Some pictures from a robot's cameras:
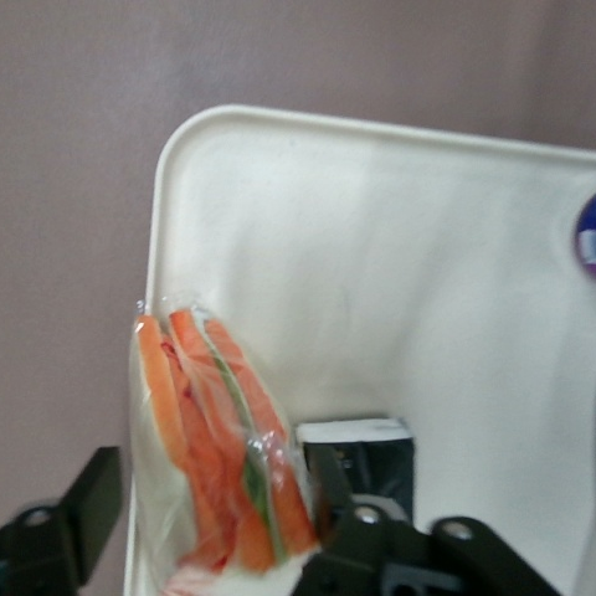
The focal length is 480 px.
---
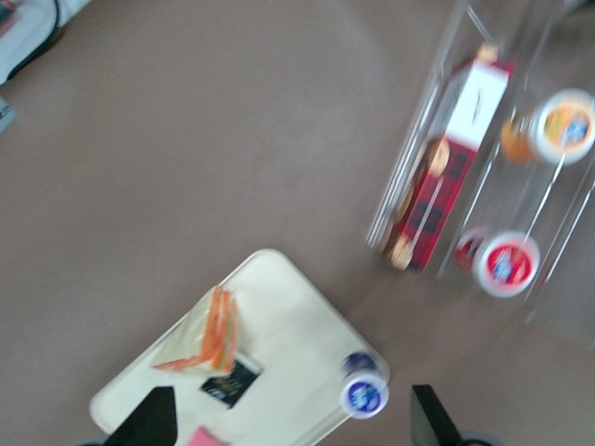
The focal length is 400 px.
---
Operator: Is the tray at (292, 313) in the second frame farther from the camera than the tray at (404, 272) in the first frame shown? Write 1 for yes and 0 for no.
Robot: 1
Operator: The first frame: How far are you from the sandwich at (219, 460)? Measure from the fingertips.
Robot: Approximately 0.2 cm.
